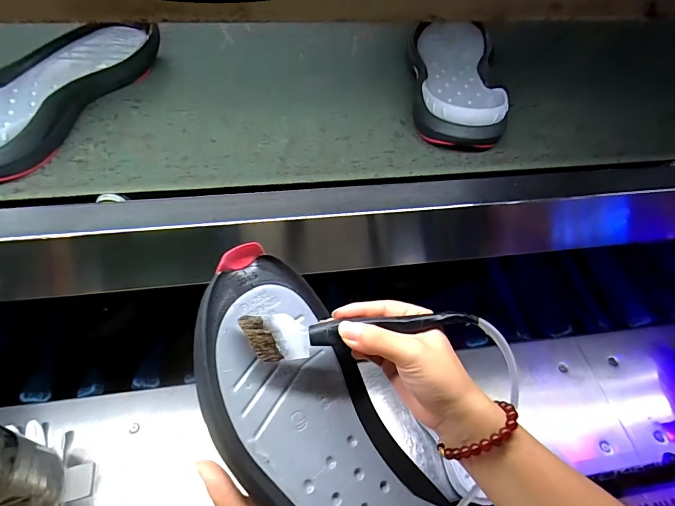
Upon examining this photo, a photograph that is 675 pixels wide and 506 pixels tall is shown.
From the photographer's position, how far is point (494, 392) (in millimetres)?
716

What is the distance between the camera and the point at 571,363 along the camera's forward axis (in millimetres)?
733

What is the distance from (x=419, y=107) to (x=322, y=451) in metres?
0.375

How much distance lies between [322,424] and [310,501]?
53 millimetres

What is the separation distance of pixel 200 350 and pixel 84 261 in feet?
1.448

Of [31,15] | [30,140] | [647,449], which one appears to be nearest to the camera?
[31,15]

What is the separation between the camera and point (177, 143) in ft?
1.449

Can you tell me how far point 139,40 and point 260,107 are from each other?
0.640ft

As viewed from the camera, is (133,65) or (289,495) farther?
(133,65)

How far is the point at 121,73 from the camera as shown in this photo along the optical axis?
1.606ft

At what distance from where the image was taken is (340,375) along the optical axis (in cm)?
33.1

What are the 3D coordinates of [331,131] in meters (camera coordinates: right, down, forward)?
(-0.007, -0.146, 0.467)

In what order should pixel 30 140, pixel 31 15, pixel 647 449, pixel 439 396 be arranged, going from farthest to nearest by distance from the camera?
pixel 647 449 > pixel 30 140 > pixel 439 396 > pixel 31 15

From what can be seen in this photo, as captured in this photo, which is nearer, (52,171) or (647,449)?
(52,171)

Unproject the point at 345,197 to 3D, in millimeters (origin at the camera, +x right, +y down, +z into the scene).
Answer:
(8, -56, 394)

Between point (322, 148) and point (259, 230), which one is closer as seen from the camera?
point (322, 148)

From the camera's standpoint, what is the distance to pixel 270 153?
43.7 cm

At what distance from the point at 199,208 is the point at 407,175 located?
8.70 inches

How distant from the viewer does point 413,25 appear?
594mm

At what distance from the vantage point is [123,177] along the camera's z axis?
1.312 feet

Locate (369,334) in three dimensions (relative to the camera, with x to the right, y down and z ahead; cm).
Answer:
(2.3, 5.8, 27.6)

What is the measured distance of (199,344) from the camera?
11.05 inches

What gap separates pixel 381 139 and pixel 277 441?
341mm
